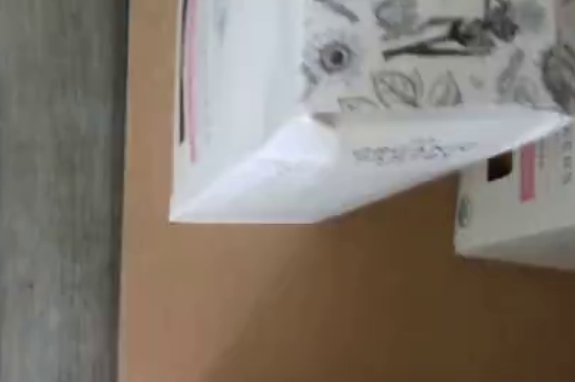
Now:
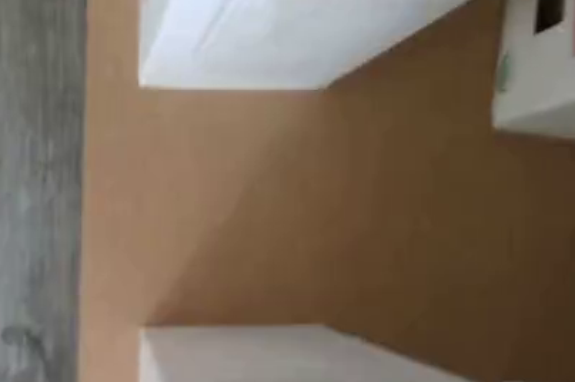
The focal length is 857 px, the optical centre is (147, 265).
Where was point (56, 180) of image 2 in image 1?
[82, 300]
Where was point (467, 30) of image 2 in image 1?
hidden
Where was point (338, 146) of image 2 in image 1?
[332, 273]
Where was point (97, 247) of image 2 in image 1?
[133, 358]
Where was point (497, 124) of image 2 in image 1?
[458, 252]
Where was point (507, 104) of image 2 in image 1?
[467, 237]
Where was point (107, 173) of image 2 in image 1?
[141, 295]
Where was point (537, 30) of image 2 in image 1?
[489, 180]
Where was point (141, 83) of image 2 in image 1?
[171, 219]
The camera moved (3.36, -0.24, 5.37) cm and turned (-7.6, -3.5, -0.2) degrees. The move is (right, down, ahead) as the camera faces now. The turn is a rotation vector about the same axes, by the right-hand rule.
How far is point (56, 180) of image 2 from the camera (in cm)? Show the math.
Match in image 1: (82, 300)
Lens distortion: small
Without the rotation = (82, 300) rotated by (7.6, 3.5, 0.2) degrees = (134, 186)
Shift in x = 134 − 56 = 78 px
Pixels from centre = 134 − 147 = -13 px
Depth = (focal length × move right − pixels from centre × move ahead) ÷ shift = (857 × 3.36 − (-13) × 5.37) ÷ 78 = (2879.52 − (-69.81)) ÷ 78 = 2949.33 ÷ 78 = 37.8 cm
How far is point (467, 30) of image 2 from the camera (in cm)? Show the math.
Match in image 1: hidden, so can't triangulate
Depth ≈ 30.5 cm
